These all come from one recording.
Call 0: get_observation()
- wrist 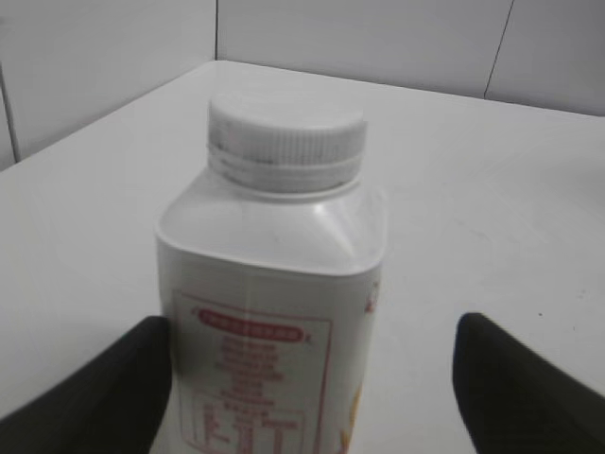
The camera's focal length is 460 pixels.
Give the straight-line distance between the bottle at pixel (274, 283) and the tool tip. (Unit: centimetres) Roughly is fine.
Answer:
3 cm
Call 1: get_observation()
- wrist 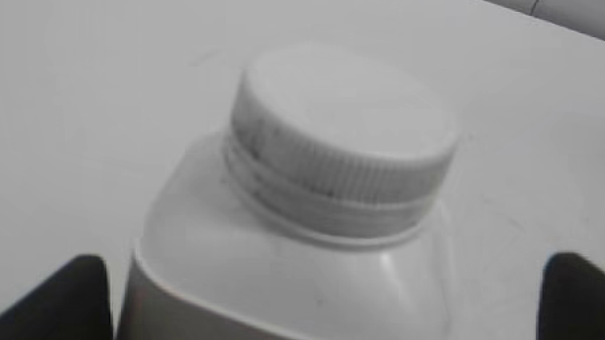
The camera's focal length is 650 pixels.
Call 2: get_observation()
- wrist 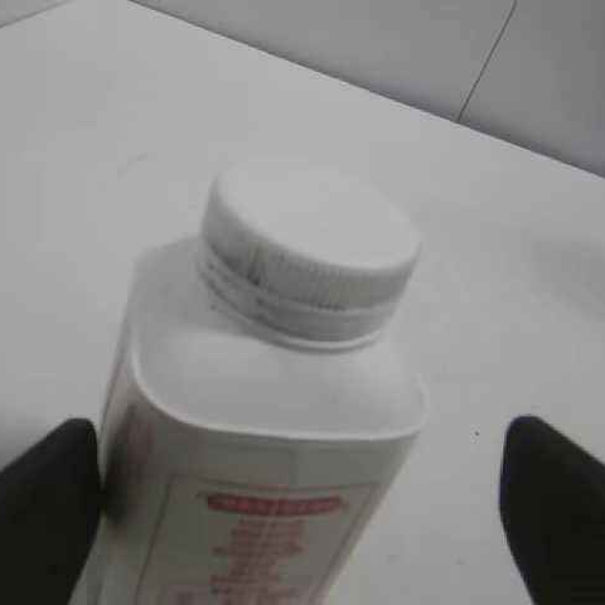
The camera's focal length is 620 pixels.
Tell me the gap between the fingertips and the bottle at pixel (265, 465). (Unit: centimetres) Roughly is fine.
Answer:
3 cm
